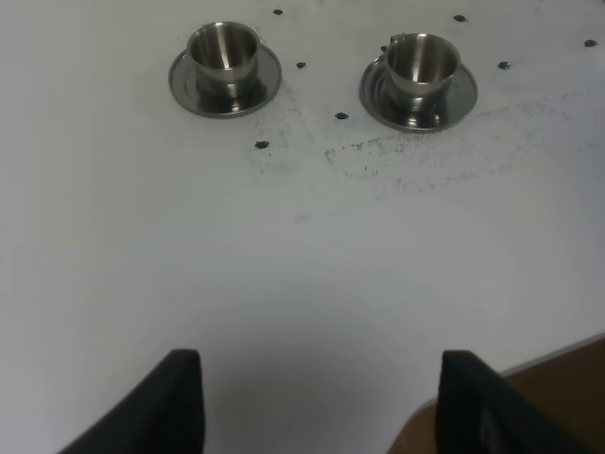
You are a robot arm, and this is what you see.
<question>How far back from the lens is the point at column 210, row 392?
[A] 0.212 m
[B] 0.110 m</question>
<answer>[B]</answer>
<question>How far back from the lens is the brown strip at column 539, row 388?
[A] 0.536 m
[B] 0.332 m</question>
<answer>[B]</answer>
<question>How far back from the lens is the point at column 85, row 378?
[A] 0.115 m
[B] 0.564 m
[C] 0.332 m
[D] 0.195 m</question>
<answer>[C]</answer>
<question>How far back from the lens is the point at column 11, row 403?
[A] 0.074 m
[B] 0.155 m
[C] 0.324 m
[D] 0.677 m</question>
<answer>[C]</answer>
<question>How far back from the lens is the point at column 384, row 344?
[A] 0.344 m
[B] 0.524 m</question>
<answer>[A]</answer>
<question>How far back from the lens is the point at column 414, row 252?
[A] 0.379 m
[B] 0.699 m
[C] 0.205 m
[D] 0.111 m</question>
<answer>[A]</answer>
